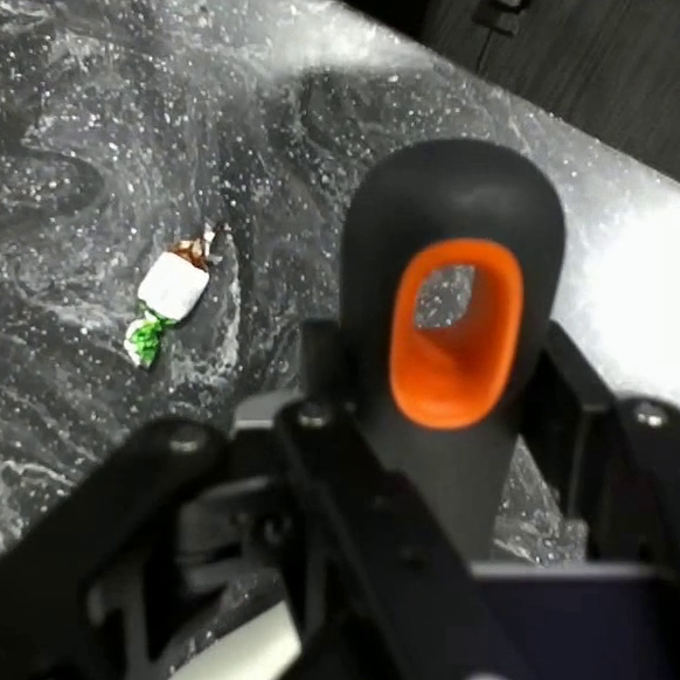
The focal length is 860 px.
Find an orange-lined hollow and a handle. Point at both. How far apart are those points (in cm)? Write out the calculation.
Orange-lined hollow: pixel (448, 360), depth ≈ 15.7 cm
Handle: pixel (453, 200), depth ≈ 13.8 cm
Offset across the image ≈ 2.8 cm
Depth offset = 15.7 - 13.8 = 1.9 cm
Distance = sqrt(offset across the image^2 + depth offset^2) = sqrt(2.8^2 + 1.9^2) = 3.4 cm
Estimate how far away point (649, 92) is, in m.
1.177
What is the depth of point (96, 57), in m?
0.346
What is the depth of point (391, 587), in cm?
8.5
